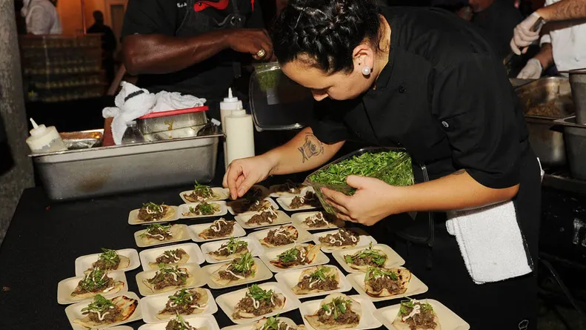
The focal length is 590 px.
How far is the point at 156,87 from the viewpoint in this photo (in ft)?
10.0

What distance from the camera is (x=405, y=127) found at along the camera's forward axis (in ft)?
5.86

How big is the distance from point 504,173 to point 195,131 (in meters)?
1.37

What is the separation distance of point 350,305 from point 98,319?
652mm

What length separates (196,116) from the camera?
2.56 m

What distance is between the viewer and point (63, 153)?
2.26 metres

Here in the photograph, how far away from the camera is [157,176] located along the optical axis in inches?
98.8

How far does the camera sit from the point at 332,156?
7.48ft

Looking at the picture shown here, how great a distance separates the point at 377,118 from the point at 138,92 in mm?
1126

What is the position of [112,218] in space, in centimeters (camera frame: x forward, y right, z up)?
(227, -69, -20)

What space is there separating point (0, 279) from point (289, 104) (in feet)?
4.48

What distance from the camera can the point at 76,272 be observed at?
5.95 ft

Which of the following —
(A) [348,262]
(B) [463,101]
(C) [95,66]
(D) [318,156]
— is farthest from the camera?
(C) [95,66]

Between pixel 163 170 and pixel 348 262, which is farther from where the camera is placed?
pixel 163 170

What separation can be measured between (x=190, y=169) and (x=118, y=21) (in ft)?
26.6

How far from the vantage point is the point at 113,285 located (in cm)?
174

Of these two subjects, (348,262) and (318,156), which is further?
(318,156)

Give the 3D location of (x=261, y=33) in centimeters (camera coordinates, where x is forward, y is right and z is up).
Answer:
(261, -14, 58)

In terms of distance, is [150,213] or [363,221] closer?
[363,221]

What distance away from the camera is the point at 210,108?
3.03 meters

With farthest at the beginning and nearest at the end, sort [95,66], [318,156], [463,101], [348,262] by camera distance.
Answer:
[95,66]
[318,156]
[348,262]
[463,101]

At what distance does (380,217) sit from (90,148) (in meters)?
1.25

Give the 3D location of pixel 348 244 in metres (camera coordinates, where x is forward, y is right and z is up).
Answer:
(2.04, 0.19, -0.27)
